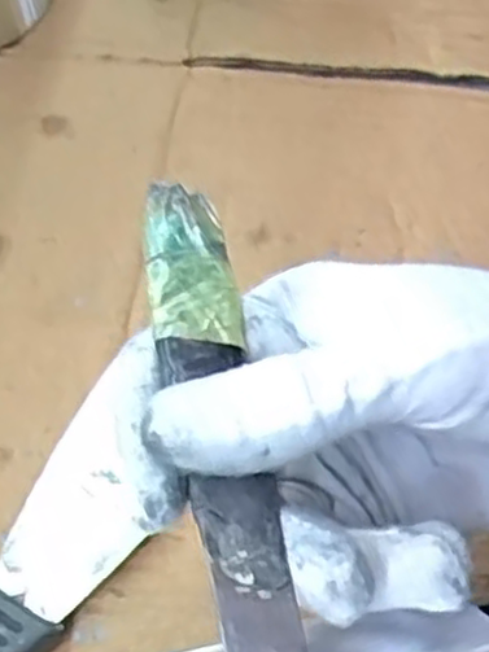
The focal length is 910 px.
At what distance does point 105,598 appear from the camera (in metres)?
0.282

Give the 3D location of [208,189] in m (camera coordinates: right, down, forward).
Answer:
(-0.015, -0.056, 0.377)

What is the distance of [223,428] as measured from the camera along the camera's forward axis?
0.597 ft

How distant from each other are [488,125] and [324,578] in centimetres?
26.6

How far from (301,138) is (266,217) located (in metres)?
0.044

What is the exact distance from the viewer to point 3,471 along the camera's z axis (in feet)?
1.013

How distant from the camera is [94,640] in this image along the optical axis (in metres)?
0.276

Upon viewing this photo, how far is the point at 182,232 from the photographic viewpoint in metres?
0.230

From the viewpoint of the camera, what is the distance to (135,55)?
16.57 inches

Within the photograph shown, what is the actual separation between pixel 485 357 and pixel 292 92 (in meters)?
0.234

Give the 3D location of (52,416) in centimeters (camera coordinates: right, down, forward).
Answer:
(-6.7, 3.2, 31.8)

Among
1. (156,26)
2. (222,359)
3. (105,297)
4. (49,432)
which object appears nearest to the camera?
(222,359)

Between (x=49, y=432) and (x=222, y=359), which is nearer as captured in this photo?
(x=222, y=359)

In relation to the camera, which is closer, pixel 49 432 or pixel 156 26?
pixel 49 432

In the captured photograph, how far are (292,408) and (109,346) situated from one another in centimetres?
16.1

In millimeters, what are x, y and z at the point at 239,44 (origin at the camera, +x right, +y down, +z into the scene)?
(-2, -127, 419)

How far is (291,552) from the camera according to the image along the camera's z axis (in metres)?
0.185

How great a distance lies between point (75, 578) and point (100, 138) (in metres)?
0.193

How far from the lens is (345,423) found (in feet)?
0.630

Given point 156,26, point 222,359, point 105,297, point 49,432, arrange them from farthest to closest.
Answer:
point 156,26 > point 105,297 > point 49,432 > point 222,359

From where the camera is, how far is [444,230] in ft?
1.187

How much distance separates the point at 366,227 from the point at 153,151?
0.319ft
